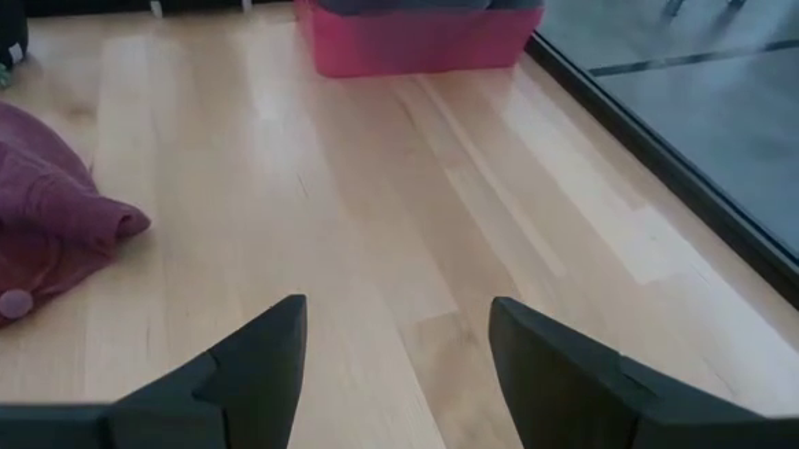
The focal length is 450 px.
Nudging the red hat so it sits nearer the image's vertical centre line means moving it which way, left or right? Right.
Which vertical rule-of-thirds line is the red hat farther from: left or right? Right.
